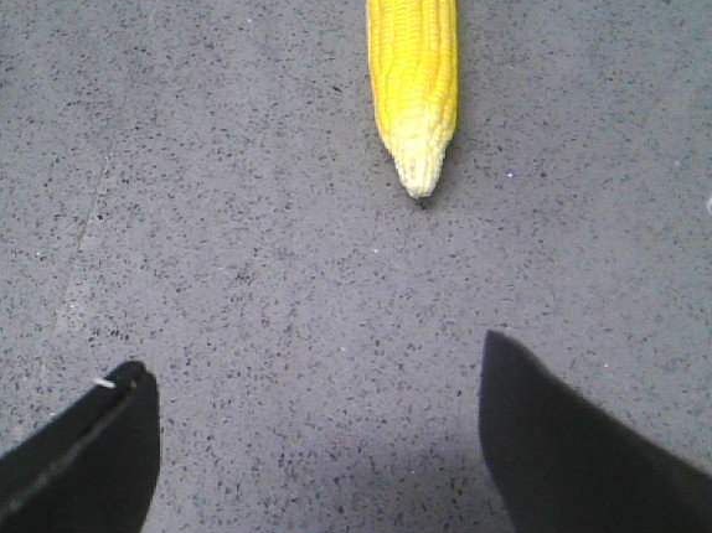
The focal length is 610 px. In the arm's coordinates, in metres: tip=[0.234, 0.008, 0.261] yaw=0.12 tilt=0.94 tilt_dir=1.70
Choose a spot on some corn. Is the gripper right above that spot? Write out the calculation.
Corn: at (412, 19)
Where the gripper would land: (337, 524)
Offset right in the picture ≈ 0.050 m
Offset up in the picture ≈ 0.237 m
Picture right, in the arm's axes = (cos(yaw), sin(yaw)) = (cos(0.12), sin(0.12)) = (0.993, 0.120)
Picture up, in the arm's axes = (-sin(yaw), cos(yaw)) = (-0.120, 0.993)
Move = offset right × picture right + offset up × picture up = 0.050 × (0.993, 0.120) + 0.237 × (-0.120, 0.993) = (0.021, 0.241) m
New position = tip + move = (0.234, 0.008) + (0.021, 0.241) = (0.255, 0.249) m
Length of the move = √(0.021² + 0.241²) = 0.242 m
Lined up (within 0.02 m)? 0.242 ≥ 0.02, so no
